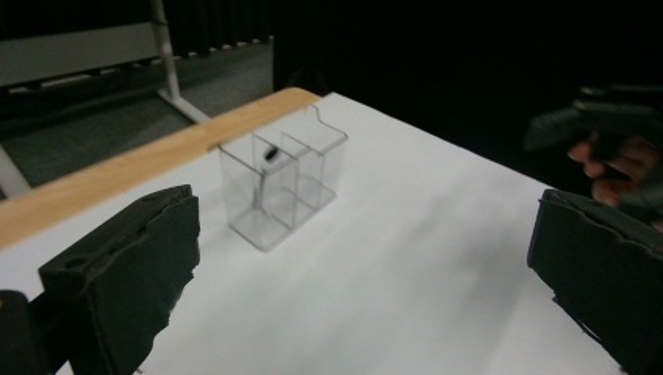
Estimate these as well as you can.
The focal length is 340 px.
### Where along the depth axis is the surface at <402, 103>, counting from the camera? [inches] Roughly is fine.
50 in or so.

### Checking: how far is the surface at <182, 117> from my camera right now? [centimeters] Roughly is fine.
I'd say 173 cm.

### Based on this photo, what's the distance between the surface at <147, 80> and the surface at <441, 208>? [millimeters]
I get 2070 mm.

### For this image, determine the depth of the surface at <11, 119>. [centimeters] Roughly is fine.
The depth is 152 cm.

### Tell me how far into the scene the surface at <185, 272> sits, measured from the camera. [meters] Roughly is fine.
Its depth is about 0.08 m.

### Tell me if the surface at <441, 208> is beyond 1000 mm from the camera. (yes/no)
no

